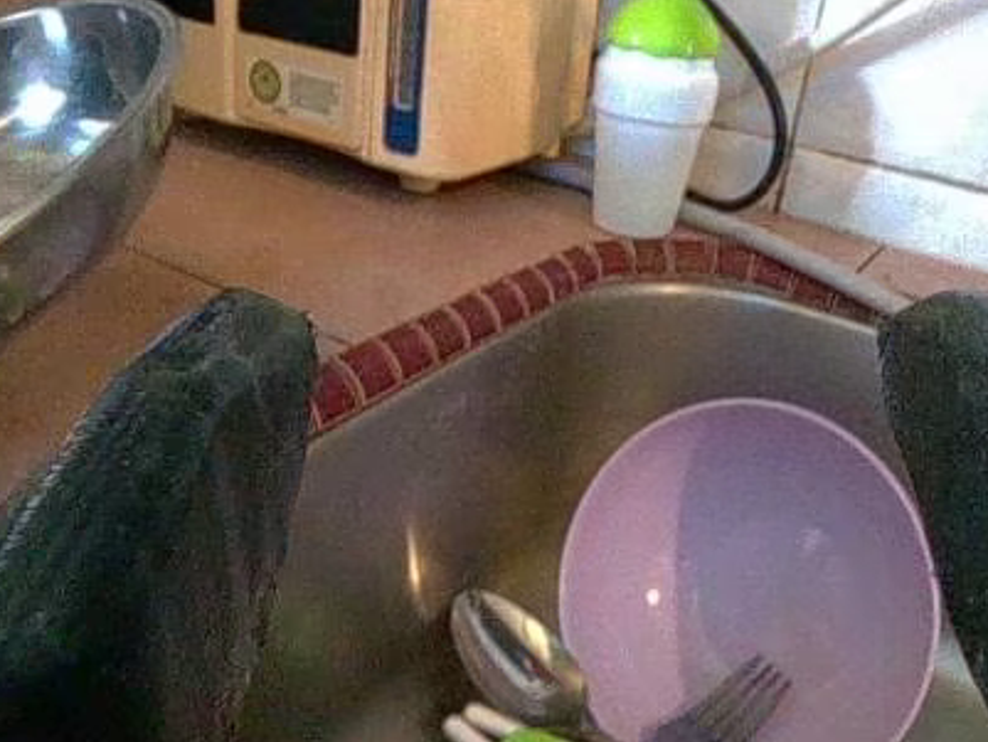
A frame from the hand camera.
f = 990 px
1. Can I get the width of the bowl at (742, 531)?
approximately 0.143 m
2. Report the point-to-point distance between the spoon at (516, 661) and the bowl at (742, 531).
approximately 0.102 m
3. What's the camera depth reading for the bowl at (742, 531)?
approximately 0.388 m
